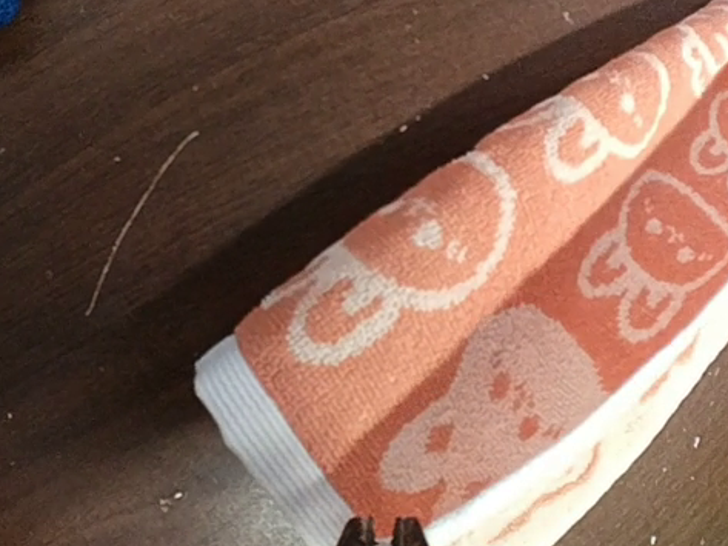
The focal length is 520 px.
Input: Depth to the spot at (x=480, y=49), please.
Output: ~15 cm
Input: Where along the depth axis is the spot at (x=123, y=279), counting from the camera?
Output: ~12 cm
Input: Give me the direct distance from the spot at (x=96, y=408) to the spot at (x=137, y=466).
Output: ~2 cm
